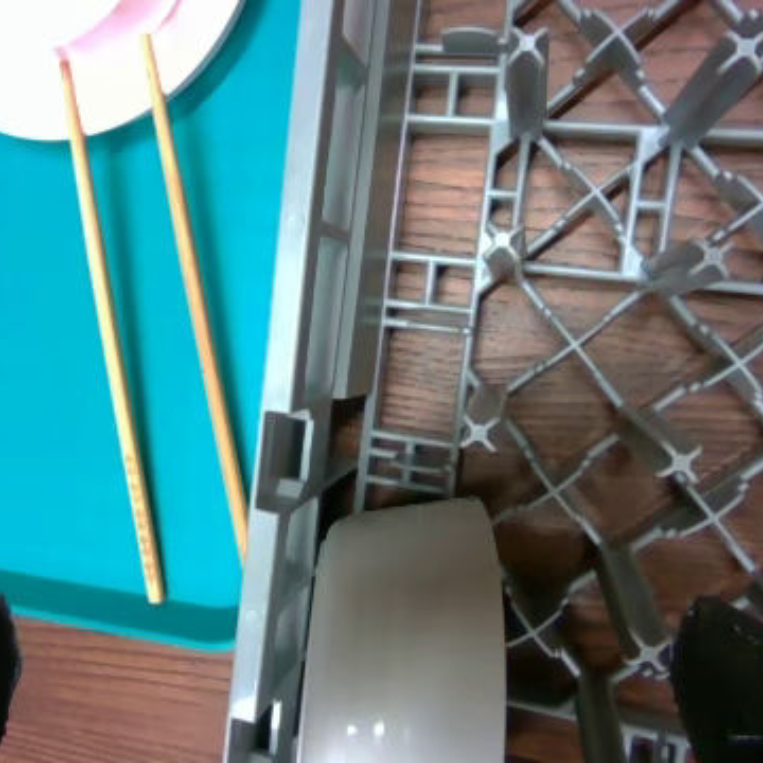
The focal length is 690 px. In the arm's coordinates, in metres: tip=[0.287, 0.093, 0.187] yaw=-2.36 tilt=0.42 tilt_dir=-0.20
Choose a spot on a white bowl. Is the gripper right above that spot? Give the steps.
White bowl: at (401, 634)
Spot straight below the gripper: (454, 431)
Gap right in the picture ≈ -0.003 m
Gap up in the picture ≈ -0.034 m
Picture right, in the arm's axes = (cos(yaw), sin(yaw)) = (cos(-2.36), sin(-2.36)) = (-0.710, -0.704)
Picture up, in the arm's axes = (-sin(yaw), cos(yaw)) = (0.704, -0.710)
Move = gap right · picture right + gap up · picture up = -0.003 · (-0.710, -0.704) + (-0.034) · (0.704, -0.710) = (-0.022, 0.026) m
Goal = tip + move = (0.287, 0.093) + (-0.022, 0.026) = (0.265, 0.119) m
Distance to move = √((-0.022)² + 0.026²) = 0.034 m
Lined up (within 0.02 m)? 0.034 ≥ 0.02, so no
